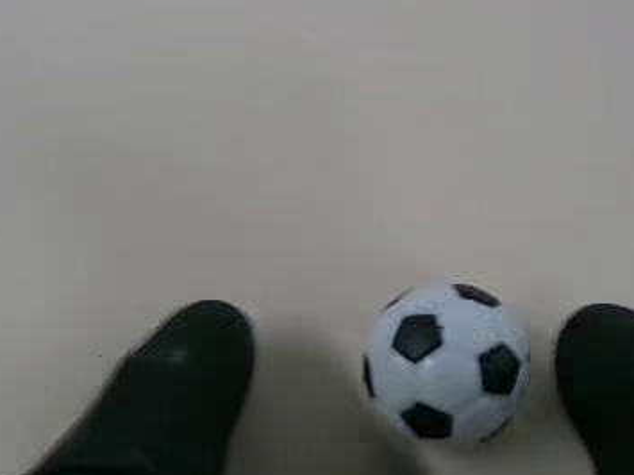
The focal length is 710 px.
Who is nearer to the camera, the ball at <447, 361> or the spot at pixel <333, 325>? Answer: The ball at <447, 361>
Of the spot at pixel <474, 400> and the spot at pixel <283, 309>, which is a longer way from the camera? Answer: The spot at pixel <283, 309>
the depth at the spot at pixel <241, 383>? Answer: 3.8 inches
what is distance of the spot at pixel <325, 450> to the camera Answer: 3.7 inches
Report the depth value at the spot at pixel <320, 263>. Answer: 4.6 inches
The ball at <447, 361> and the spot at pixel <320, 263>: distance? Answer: 1.4 inches
